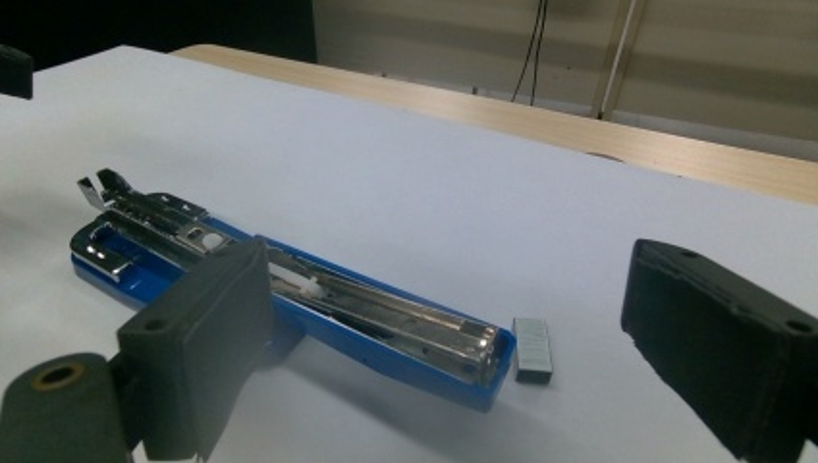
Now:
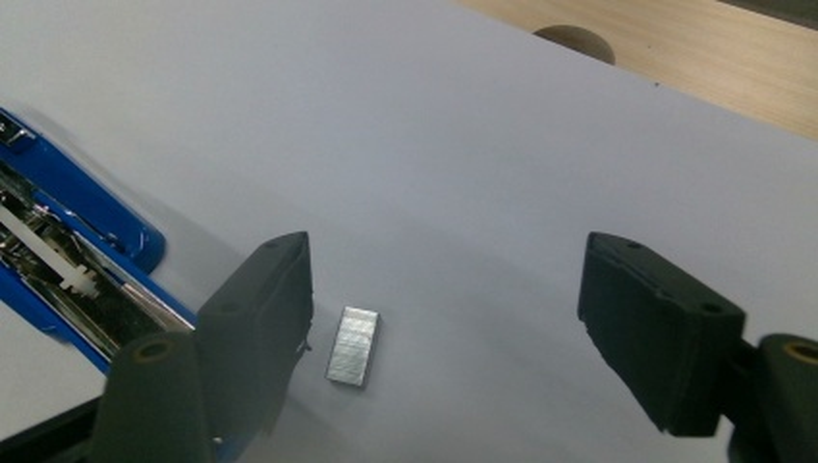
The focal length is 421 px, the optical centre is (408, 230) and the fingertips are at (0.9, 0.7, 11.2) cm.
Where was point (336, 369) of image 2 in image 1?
[526, 362]
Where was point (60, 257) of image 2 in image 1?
[294, 274]
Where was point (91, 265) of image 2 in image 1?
[322, 277]
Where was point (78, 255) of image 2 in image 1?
[307, 272]
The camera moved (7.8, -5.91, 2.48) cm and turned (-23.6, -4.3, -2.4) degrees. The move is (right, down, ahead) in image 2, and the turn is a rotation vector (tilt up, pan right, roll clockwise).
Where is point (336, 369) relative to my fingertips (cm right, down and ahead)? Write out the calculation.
Match in image 1: (526, 362)
Lens distortion: small
Without the rotation = (526, 362) rotated by (23.6, 4.3, 2.4) degrees = (553, 191)
Parallax in x = 553 - 336 = 217 px
Pixels from centre = 553 - 408 = 145 px
Depth = (focal length · move right - pixels from centre · move ahead) / parallax = (421 · 7.8 - 145 · 2.48) / 217 = (3283.8 - 359.6) / 217 = 2924.2 / 217 = 13.5 cm
Right of the camera = (x - centre x) · depth / focal length = (336 - 408) · 13.5 / 421 = -2.3 cm
Down from the camera = (y - centre y) · depth / focal length = (369 - 230) · 13.5 / 421 = 4.5 cm
From the fingertips = (right, down, depth) - fingertips = (-2.3, 4.5, 13.5) - (0.9, 0.7, 11.2) = (-3.2, 3.8, 2.3) cm
Would closing now pinch that exact spot? no
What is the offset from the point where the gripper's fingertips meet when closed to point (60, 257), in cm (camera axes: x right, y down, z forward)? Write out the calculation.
Match in image 1: (294, 274)
Lens distortion: small
Without the rotation = (294, 274) rotated by (23.6, 4.3, 2.4) degrees = (325, 93)
Parallax in x = 325 - 60 = 265 px
Pixels from centre = 325 - 408 = -83 px
Depth = (focal length · move right - pixels from centre · move ahead) / parallax = (421 · 7.8 - (-83) · 2.48) / 265 = (3283.8 - (-205.84)) / 265 = 3489.64 / 265 = 13.2 cm
Right of the camera = (x - centre x) · depth / focal length = (60 - 408) · 13.2 / 421 = -10.9 cm
Down from the camera = (y - centre y) · depth / focal length = (257 - 230) · 13.2 / 421 = 0.8 cm
From the fingertips = (right, down, depth) - fingertips = (-10.9, 0.8, 13.2) - (0.9, 0.7, 11.2) = (-11.8, 0.1, 2.0) cm
Would closing now pinch that exact spot? no
